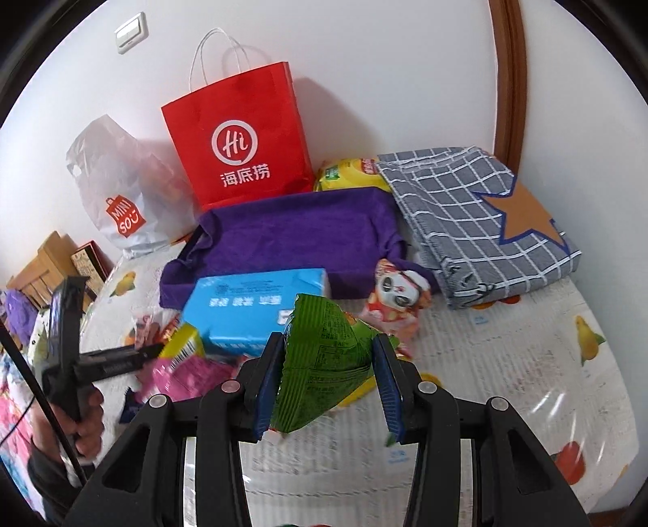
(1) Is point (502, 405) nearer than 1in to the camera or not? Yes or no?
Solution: no
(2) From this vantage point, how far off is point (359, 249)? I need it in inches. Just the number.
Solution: 13.6
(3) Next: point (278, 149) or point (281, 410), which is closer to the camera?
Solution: point (281, 410)
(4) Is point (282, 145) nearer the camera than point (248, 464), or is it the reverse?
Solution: point (248, 464)
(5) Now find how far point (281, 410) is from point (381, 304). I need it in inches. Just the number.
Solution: 5.6
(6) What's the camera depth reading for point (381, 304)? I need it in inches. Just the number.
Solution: 8.6
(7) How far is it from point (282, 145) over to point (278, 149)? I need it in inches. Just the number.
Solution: 0.4
